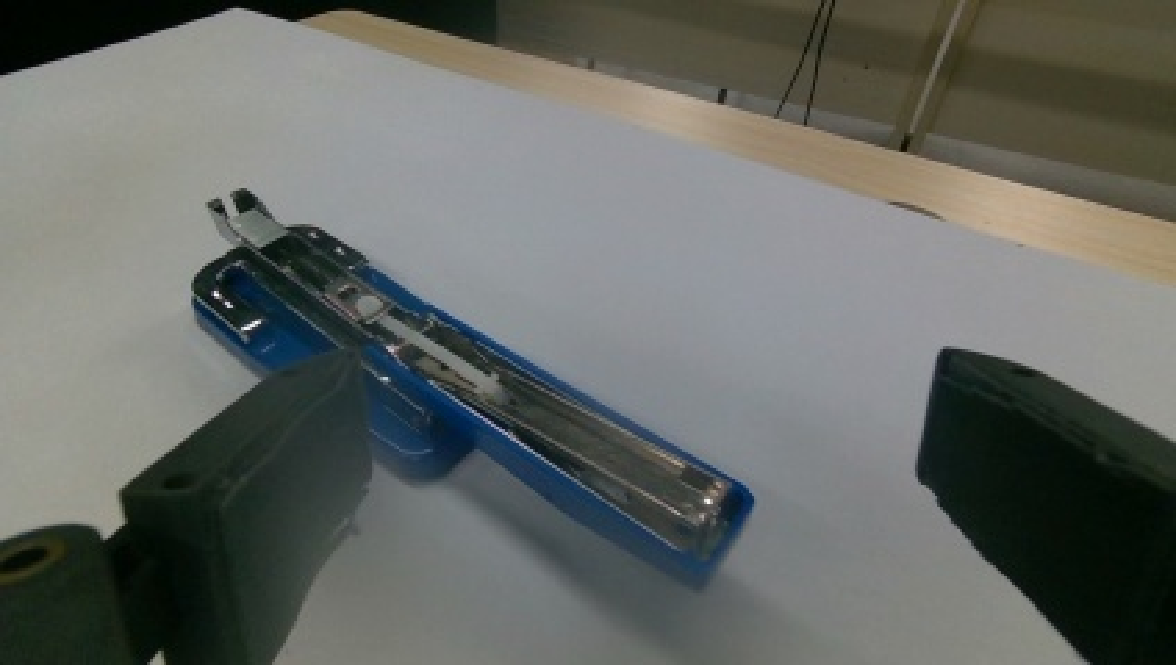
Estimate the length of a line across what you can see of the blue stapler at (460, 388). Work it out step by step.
True size ≈ 4.6 cm
Endpoints: (408, 475), (490, 340)
Size in pixels = √((490 − 408)² + (475 − 340)²) = 158 px
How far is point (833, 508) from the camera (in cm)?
17.2
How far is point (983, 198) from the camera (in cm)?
32.8
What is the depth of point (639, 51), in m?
1.416
